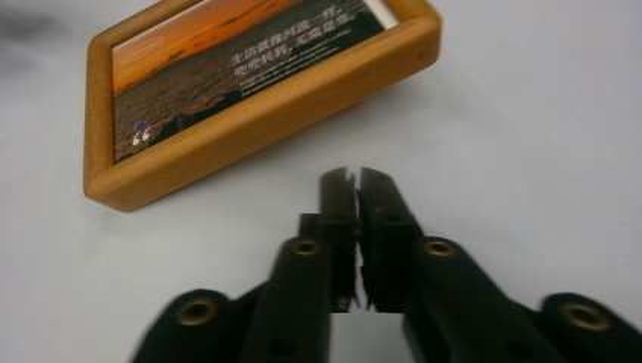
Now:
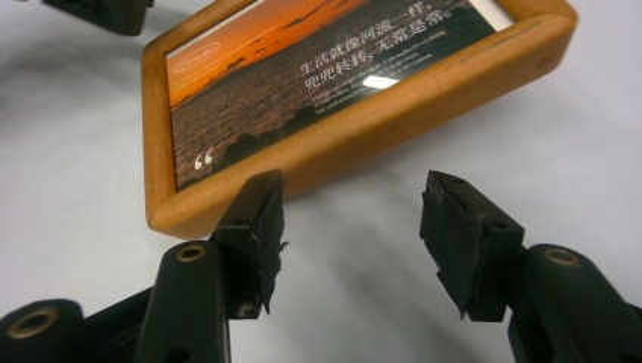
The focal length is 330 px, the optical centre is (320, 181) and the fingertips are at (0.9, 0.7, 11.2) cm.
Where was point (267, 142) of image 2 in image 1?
[198, 119]
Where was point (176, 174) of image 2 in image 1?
[115, 150]
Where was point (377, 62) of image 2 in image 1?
[295, 54]
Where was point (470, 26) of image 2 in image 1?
[367, 25]
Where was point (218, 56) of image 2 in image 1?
[161, 49]
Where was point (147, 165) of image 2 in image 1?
[87, 142]
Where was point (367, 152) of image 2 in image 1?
[285, 128]
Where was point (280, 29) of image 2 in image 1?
[217, 27]
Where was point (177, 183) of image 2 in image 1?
[115, 158]
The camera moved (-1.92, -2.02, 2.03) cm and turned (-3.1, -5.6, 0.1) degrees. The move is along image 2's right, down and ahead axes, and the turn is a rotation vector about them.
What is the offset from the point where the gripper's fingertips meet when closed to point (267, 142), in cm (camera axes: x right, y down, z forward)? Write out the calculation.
Same point in image 1: (198, 119)
Lens distortion: small
With the camera's turn undone = (198, 119) rotated by (3.1, 5.6, -0.1) degrees = (232, 103)
Disparity in y = 103 - 142 = -39 px
Pixels from centre = 103 - 181 = -78 px
Depth = (focal length * move down - pixels from centre * move ahead) / disparity = (330 * (-2.02) - (-78) * 2.03) / (-39) = (-666.6 - (-158.34)) / (-39) = -508.26 / (-39) = 13.0 cm
Right of the camera = (x - centre x) * depth / focal length = (267 - 320) * 13.0 / 330 = -2.1 cm
Down from the camera = (y - centre y) * depth / focal length = (142 - 181) * 13.0 / 330 = -1.5 cm
From the fingertips = (right, down, depth) - fingertips = (-2.1, -1.5, 13.0) - (0.9, 0.7, 11.2) = (-3.0, -2.2, 1.8) cm
Would closing now pinch that exact spot? no
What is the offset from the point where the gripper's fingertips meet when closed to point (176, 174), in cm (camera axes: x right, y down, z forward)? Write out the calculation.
Same point in image 1: (115, 150)
Lens distortion: small
With the camera's turn undone = (115, 150) rotated by (3.1, 5.6, -0.1) degrees = (156, 134)
Disparity in y = 134 - 174 = -40 px
Pixels from centre = 134 - 181 = -47 px
Depth = (focal length * move down - pixels from centre * move ahead) / disparity = (330 * (-2.02) - (-47) * 2.03) / (-40) = (-666.6 - (-95.41)) / (-40) = -571.19 / (-40) = 14.3 cm
Right of the camera = (x - centre x) * depth / focal length = (176 - 320) * 14.3 / 330 = -6.2 cm
Down from the camera = (y - centre y) * depth / focal length = (174 - 181) * 14.3 / 330 = -0.3 cm
From the fingertips = (right, down, depth) - fingertips = (-6.2, -0.3, 14.3) - (0.9, 0.7, 11.2) = (-7.1, -1.0, 3.1) cm
Would closing now pinch that exact spot? no
